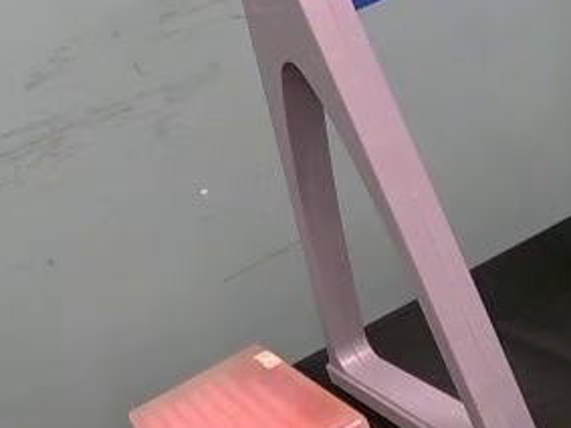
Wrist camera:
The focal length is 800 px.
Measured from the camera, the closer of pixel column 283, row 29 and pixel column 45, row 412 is pixel column 283, row 29.
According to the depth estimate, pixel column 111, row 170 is 669 mm from the camera.
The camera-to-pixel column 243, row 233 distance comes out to 729 mm.
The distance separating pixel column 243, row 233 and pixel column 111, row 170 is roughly 133 mm.
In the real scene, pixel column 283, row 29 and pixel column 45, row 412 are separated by 493 mm, point to point.
